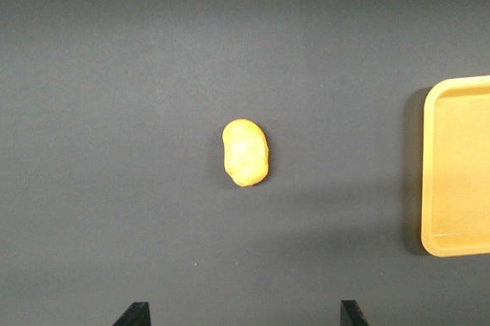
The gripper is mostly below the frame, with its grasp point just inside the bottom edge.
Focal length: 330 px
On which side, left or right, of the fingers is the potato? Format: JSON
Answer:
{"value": "left"}
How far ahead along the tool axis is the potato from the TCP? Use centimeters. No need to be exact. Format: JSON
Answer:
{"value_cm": 28}
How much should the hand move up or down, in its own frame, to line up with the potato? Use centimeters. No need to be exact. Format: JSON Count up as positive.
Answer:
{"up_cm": 10}
